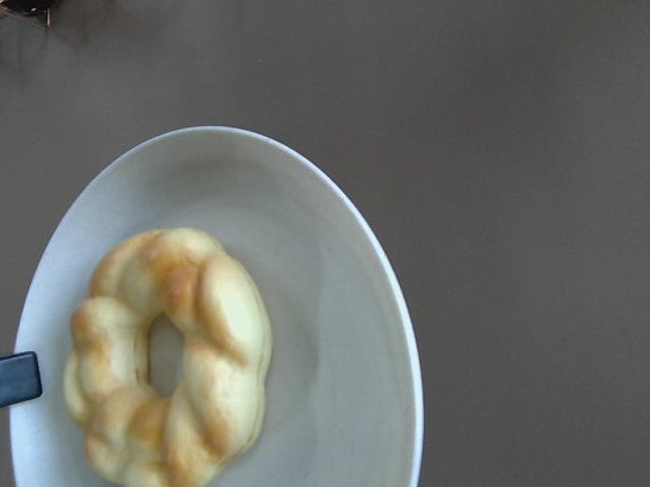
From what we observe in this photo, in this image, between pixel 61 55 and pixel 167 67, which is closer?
pixel 167 67

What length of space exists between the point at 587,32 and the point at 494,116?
70mm

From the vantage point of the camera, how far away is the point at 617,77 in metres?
0.31

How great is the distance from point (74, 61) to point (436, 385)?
0.44 meters

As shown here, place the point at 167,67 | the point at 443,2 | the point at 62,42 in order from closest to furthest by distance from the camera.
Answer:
the point at 443,2 → the point at 167,67 → the point at 62,42

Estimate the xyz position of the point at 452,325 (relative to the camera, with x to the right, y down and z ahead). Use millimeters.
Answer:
(82, 52, 352)

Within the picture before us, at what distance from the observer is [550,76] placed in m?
0.33

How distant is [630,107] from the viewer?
1.019ft

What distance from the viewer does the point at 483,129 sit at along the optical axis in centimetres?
34.7

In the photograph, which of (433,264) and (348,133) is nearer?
(433,264)

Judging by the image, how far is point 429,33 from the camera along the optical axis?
1.196ft

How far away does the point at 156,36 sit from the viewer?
0.47 m

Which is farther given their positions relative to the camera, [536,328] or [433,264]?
[433,264]

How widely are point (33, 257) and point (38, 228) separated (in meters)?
0.03

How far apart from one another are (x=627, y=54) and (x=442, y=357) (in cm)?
21.2

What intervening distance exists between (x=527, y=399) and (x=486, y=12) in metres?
0.24

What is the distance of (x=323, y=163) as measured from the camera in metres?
0.40

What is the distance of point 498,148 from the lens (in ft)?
1.12

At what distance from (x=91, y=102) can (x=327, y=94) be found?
24.4 cm

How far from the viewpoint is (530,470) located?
1.081 ft

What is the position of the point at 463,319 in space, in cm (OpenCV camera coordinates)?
(8.8, 4.8, 34.9)

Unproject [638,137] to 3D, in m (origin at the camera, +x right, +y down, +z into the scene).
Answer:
(0.178, -0.060, 0.309)

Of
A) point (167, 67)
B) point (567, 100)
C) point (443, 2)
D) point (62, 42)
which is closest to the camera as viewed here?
point (567, 100)
